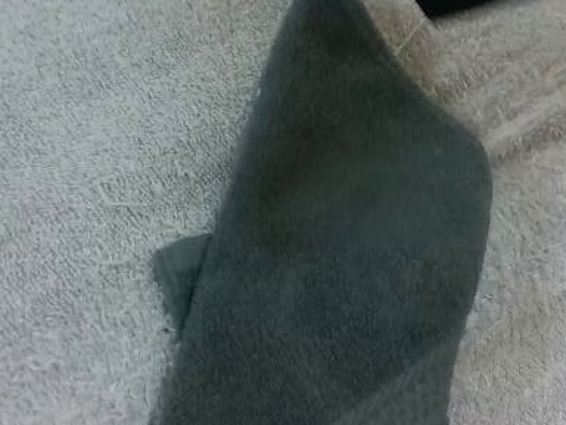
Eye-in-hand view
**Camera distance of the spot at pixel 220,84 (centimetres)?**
I'd estimate 40.9 cm.

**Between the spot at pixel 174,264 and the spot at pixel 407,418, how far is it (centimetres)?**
Looks like 11.2 cm.

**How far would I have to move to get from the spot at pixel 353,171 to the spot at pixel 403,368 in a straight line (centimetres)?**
approx 9.1 cm

